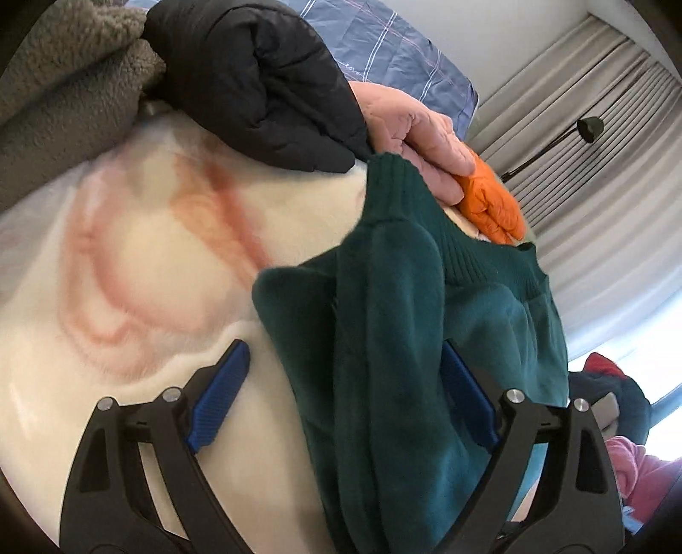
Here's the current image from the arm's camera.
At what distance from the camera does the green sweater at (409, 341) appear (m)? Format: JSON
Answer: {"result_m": 0.085}
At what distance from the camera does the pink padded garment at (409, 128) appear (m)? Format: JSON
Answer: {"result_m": 0.280}
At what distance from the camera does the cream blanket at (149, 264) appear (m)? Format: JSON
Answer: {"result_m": 0.097}
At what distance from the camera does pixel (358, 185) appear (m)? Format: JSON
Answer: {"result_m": 0.240}
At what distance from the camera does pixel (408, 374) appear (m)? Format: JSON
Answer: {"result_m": 0.080}
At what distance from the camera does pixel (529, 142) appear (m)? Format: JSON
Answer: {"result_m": 1.110}
